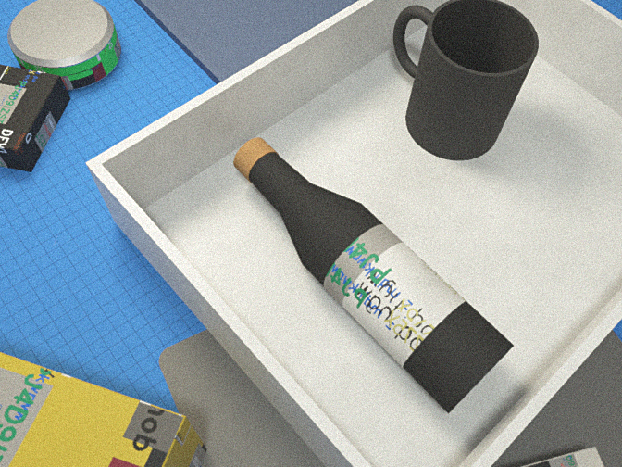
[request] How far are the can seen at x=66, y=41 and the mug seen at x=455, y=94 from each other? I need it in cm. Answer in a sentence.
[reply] They're about 32.0 centimeters apart.
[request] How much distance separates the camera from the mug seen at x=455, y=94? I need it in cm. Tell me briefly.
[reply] Roughly 43.9 centimeters.
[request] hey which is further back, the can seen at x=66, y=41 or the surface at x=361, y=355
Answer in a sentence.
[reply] The can seen at x=66, y=41 lies farther out.
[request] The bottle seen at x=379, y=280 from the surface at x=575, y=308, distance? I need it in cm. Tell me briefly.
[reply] Estimated: 16.3 centimeters.
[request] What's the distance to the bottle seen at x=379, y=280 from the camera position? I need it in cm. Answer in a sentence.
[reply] It's 38.3 centimeters away.
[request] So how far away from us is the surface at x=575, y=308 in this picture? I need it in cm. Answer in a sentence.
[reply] Its depth is about 44.0 centimeters.
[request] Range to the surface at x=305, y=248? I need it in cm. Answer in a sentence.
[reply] That's 40.8 centimeters.
